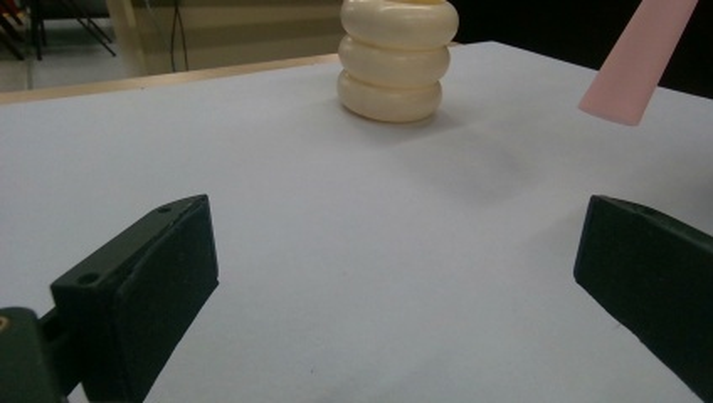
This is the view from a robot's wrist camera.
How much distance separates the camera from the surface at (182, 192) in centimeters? Approximately 23.0 cm.
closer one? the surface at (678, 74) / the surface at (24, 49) It looks like the surface at (678, 74) is nearer.
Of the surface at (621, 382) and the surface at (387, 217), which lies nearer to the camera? The surface at (621, 382) is closer to the camera.
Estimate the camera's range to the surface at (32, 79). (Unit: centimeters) Somewhere near 218.3 cm.
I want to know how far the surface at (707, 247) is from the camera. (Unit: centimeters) It's 6.6 cm away.
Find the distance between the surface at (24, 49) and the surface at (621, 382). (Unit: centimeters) About 374.1 cm apart.
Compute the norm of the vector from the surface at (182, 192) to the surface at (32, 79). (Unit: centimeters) Around 278.1 cm, point to point.
